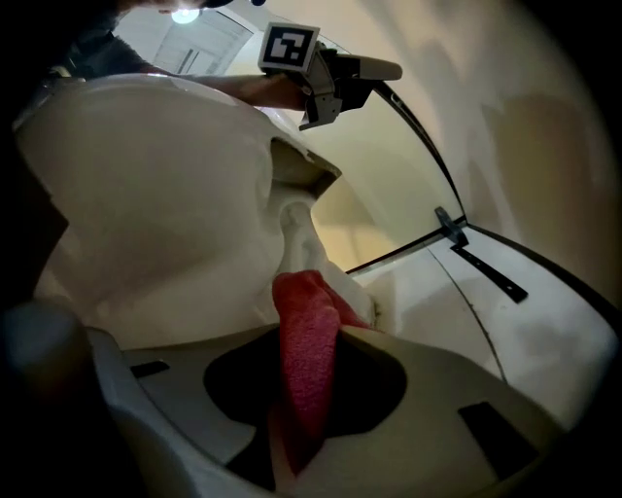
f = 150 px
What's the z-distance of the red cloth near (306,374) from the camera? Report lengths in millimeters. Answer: 64
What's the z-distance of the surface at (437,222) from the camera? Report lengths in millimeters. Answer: 376
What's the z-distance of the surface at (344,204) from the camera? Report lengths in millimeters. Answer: 502
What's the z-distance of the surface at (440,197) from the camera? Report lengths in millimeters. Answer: 351
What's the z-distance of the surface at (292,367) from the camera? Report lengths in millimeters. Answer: 68
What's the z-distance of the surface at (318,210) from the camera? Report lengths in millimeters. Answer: 552
